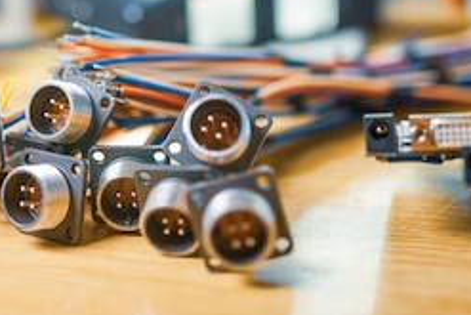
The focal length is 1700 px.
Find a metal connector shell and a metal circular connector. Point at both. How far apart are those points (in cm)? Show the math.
Metal connector shell: pixel (241, 220), depth ~ 46.3 cm
Metal circular connector: pixel (168, 218), depth ~ 48.0 cm
Difference in the image plane ~ 2.0 cm
Depth difference = 48.0 - 46.3 = 1.7 cm
Straight-line distance = sqrt(difference in the image plane**2 + depth difference**2) = sqrt(2.0**2 + 1.7**2) = 2.6 cm
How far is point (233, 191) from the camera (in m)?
0.460
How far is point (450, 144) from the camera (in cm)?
46.8
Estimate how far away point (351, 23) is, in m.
0.710
